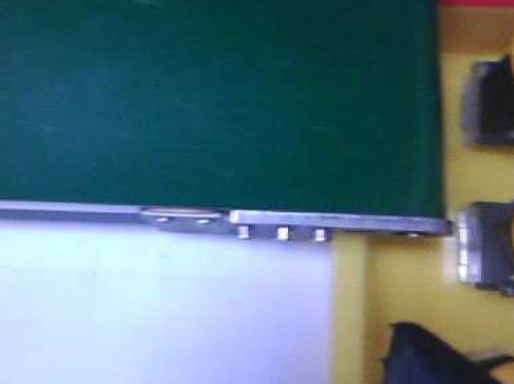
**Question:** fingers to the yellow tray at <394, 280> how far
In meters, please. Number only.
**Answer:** 0.205

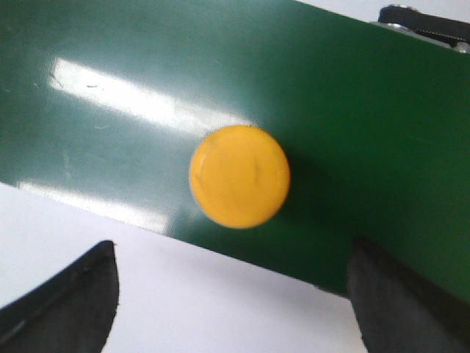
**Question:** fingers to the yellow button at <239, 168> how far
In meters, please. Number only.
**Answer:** 0.043

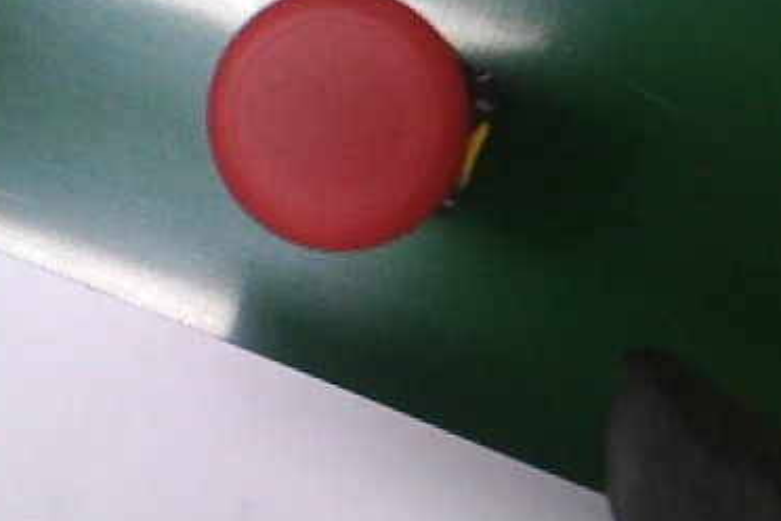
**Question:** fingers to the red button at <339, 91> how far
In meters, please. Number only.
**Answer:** 0.042

